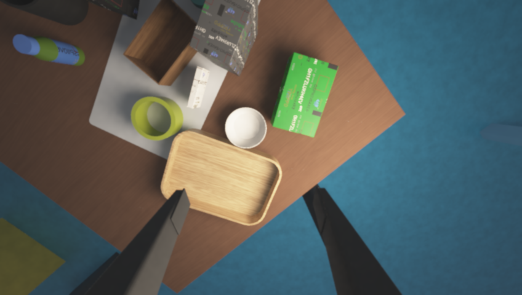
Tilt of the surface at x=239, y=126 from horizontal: 0°
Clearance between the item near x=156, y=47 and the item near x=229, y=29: 3.3 centimeters
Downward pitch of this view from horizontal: 75°
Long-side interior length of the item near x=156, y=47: 13.6 centimeters
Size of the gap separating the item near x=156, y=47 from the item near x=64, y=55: 11.9 centimeters
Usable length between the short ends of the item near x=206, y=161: 25.6 centimeters
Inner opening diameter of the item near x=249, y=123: 9.1 centimeters
